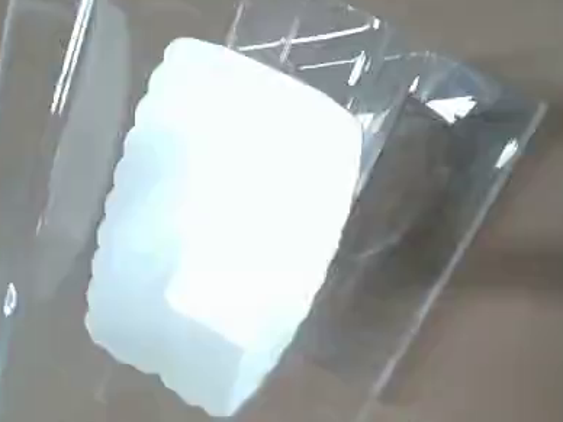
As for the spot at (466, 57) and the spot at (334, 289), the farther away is the spot at (334, 289).
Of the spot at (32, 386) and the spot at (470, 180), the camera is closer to the spot at (470, 180).
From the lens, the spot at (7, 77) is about 0.504 metres away.
